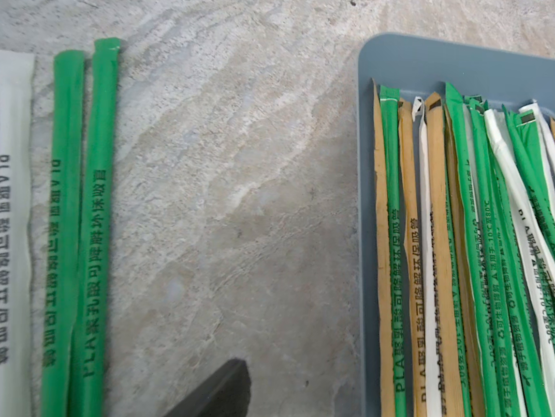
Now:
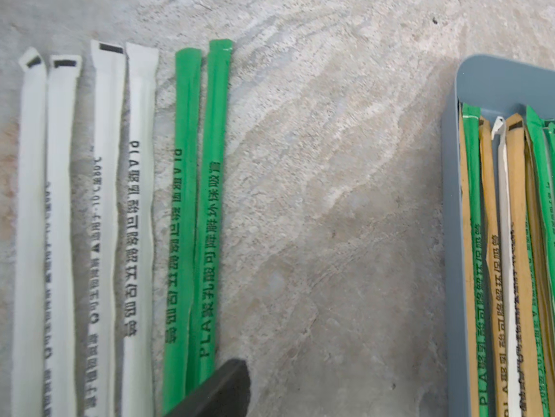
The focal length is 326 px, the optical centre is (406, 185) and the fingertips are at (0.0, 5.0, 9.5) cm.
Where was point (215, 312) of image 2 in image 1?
[103, 328]
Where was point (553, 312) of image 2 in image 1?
[471, 290]
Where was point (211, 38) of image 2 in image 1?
[97, 37]
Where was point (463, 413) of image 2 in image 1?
[374, 402]
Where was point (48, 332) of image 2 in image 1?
out of view
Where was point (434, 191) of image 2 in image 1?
[352, 179]
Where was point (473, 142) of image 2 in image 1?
[391, 125]
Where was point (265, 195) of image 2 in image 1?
[161, 200]
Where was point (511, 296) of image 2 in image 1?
[430, 278]
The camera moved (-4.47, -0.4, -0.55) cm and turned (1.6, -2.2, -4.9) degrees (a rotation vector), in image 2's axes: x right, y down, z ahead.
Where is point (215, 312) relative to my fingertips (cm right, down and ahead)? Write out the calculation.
Match in image 1: (103, 328)
Lens distortion: small
Corrected for the turn = (103, 328) rotated by (-1.6, 2.2, 4.9) degrees = (111, 308)
Shift in x = 111 − 215 = -104 px
Pixels from centre = 111 − 406 = -295 px
Depth = (focal length × move right − pixels from centre × move ahead) ÷ shift = (326 × (-4.47) − (-295) × (-0.55)) ÷ (-104) = (-1457.22 − 162.25) ÷ (-104) = -1619.47 ÷ (-104) = 15.6 cm
Right of the camera ≈ -9.1 cm
Down from the camera ≈ 5.7 cm
Offset = (right, down, depth) − fingertips = (-9.1, 5.7, 15.6) − (0.0, 5.0, 9.5) = (-9.1, 0.7, 6.1) cm
If I closed now, would that point be between the fingertips? no
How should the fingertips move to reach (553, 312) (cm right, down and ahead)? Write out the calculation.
Match in image 1: (471, 290)
Lens distortion: small
Corrected for the turn = (471, 290) rotated by (-1.6, 2.2, 4.9) degrees = (475, 307)
Shift in x = 475 − 553 = -78 px
Pixels from centre = 475 − 406 = 69 px
Depth = (focal length × move right − pixels from centre × move ahead) ÷ shift = (326 × (-4.47) − 69 × (-0.55)) ÷ (-78) = (-1457.22 − (-37.95)) ÷ (-78) = -1419.27 ÷ (-78) = 18.2 cm
Right of the camera ≈ 8.2 cm
Down from the camera ≈ 6.7 cm
Offset = (right, down, depth) − fingertips = (8.2, 6.7, 18.2) − (0.0, 5.0, 9.5) = (8.2, 1.7, 8.7) cm
If I closed now, would that point be between the fingertips? no
